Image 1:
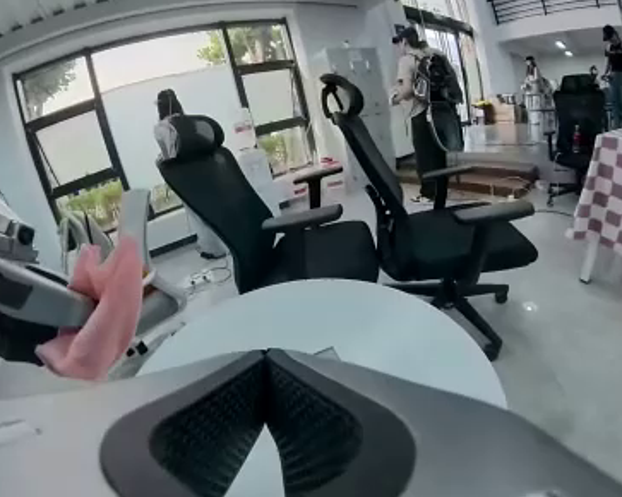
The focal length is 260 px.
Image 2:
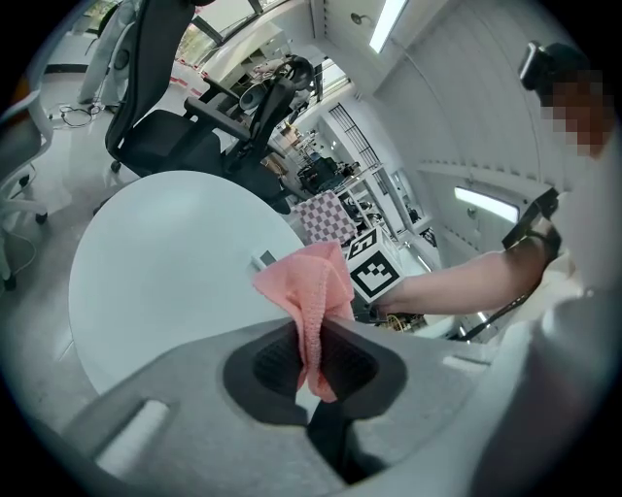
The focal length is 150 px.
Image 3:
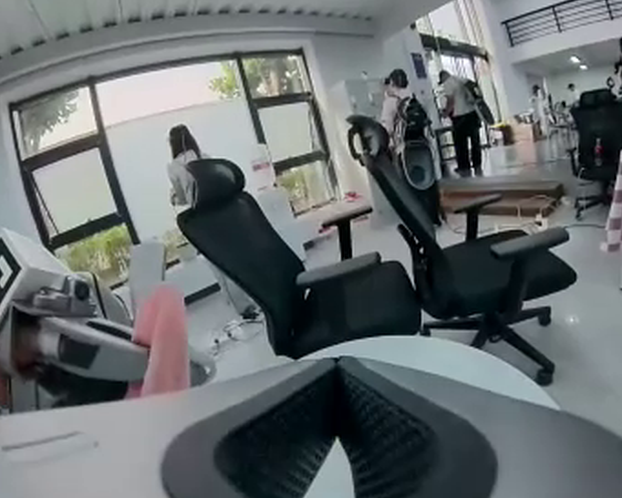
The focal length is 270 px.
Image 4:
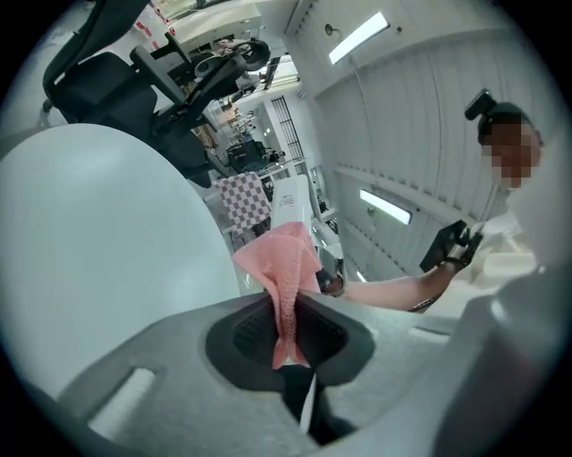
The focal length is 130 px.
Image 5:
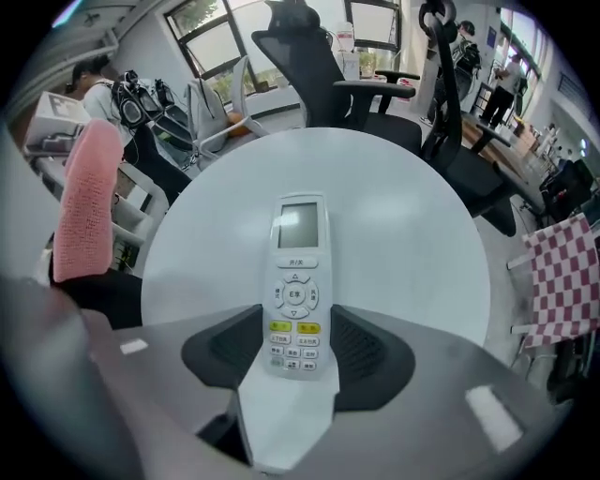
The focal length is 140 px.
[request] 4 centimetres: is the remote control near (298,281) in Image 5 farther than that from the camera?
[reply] Yes.
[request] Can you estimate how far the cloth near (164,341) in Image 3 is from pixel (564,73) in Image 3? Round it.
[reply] About 567 centimetres.
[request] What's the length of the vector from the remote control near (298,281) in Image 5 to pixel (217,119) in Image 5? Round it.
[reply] About 97 centimetres.
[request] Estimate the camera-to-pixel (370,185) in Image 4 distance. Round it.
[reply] About 254 centimetres.
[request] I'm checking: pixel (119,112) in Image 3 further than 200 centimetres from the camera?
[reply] Yes.
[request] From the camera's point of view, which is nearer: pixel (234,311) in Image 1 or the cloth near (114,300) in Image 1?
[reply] The cloth near (114,300) in Image 1.
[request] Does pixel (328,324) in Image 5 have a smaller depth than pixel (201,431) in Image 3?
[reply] No.
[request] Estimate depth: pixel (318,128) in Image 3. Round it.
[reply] About 356 centimetres.
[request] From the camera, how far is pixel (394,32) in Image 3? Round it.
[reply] About 312 centimetres.
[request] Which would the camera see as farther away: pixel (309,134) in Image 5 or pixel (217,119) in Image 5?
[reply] Pixel (217,119) in Image 5.
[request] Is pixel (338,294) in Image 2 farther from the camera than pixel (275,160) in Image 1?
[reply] No.
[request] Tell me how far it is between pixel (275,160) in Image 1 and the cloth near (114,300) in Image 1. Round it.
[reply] About 353 centimetres.
